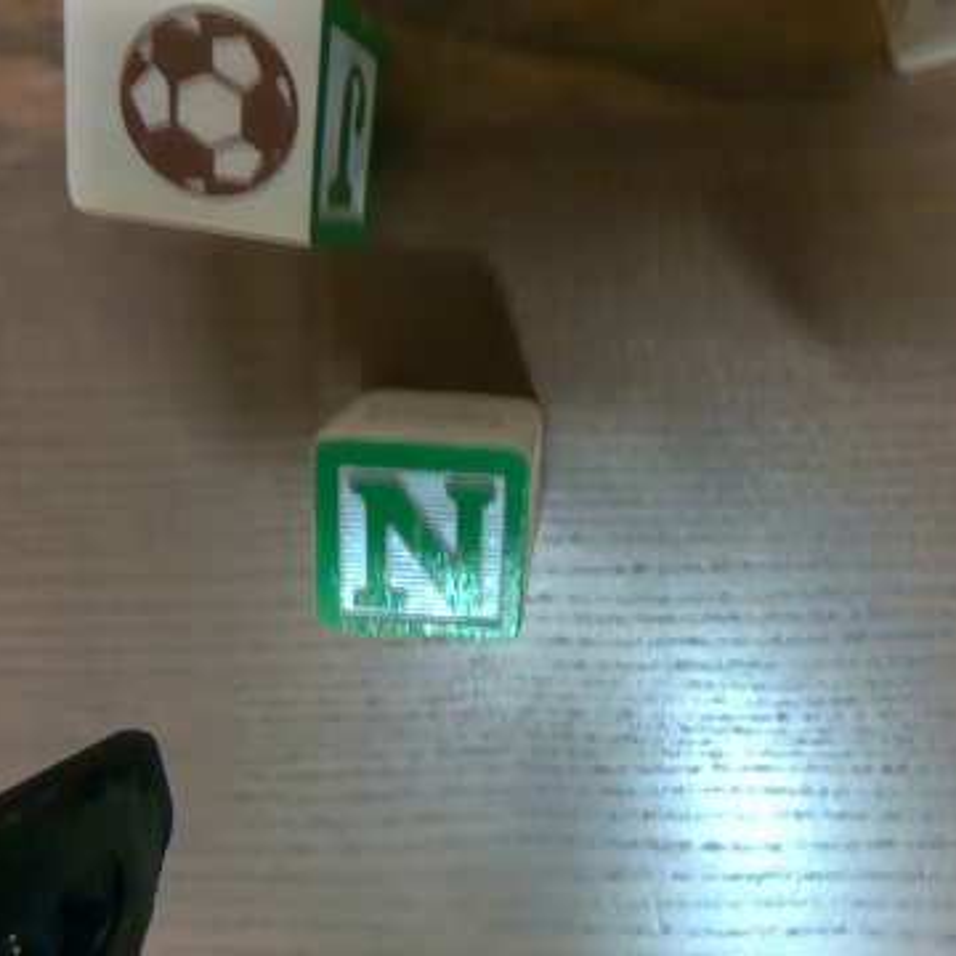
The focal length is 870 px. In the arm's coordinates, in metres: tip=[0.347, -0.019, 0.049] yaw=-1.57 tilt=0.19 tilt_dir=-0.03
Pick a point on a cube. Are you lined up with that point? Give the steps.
Cube: at (221, 94)
Where the gripper would land: (573, 579)
Gap right in the picture ≈ -0.042 m
Gap up in the picture ≈ 0.074 m
Picture right, in the arm's axes = (cos(yaw), sin(yaw)) = (cos(-1.57), sin(-1.57)) = (0.001, -1.000)
Picture up, in the arm's axes = (-sin(yaw), cos(yaw)) = (1.000, 0.001)
Move = gap right × picture right + gap up × picture up = -0.042 × (0.001, -1.000) + 0.074 × (1.000, 0.001) = (0.074, 0.042) m
Goal = tip + move = (0.347, -0.019) + (0.074, 0.042) = (0.421, 0.023) m
Length of the move = √(0.074² + 0.042²) = 0.085 m
Lined up (within 0.02 m)? 0.085 ≥ 0.02, so no
